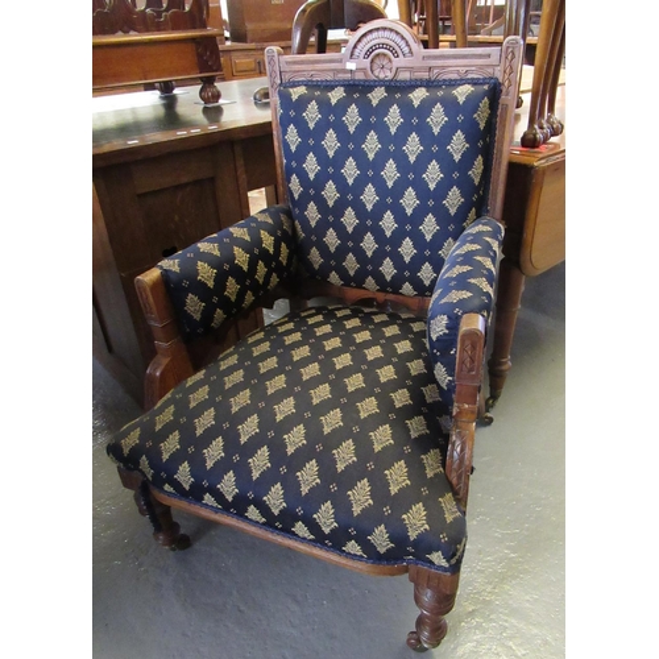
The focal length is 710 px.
the chair seat cushion at 314,436 camera distance - 1.2 m.
the chair back cushion at 384,175 to the point at 458,454 depth separation - 0.3 m.
viewer distance to the point at 443,202 - 1.4 m.
